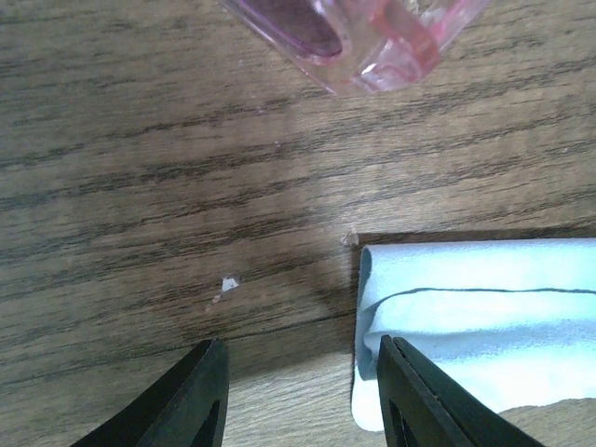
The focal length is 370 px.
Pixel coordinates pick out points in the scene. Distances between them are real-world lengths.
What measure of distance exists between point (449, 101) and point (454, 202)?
1.06 inches

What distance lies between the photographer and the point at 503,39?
0.092m

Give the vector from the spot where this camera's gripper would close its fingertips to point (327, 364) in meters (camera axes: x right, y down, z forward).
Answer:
(0.007, 0.005, 0.010)

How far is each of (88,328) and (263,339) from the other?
0.142 feet

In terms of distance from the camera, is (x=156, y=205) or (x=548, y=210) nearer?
(x=156, y=205)

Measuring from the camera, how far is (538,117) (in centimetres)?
10.0

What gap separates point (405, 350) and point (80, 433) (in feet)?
0.283

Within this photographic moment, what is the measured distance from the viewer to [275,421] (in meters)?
0.107

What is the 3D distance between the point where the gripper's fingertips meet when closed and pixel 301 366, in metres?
0.010

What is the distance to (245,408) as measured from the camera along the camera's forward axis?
0.103 metres

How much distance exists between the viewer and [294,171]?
8.9 cm

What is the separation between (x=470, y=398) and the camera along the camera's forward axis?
0.061 m

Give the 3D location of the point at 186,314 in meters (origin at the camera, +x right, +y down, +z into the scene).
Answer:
(-0.029, 0.022, 0.093)

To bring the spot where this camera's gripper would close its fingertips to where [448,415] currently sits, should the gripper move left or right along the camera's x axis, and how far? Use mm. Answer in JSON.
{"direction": "right", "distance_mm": 22}

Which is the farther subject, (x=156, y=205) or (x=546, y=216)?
(x=546, y=216)

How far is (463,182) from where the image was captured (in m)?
0.100

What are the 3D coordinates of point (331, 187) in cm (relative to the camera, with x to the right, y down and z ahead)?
(0.7, -1.0, 9.2)

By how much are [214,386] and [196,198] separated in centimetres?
4.3

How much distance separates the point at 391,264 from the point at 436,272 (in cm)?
1.5

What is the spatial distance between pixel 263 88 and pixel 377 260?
5.1cm

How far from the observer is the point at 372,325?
0.104m

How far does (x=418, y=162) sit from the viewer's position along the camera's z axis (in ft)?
0.314

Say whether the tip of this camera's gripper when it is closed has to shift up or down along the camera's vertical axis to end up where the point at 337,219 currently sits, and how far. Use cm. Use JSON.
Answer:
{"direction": "up", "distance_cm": 3.7}

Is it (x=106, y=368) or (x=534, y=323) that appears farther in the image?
(x=534, y=323)

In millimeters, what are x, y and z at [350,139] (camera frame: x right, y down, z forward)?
(12, -22, 90)
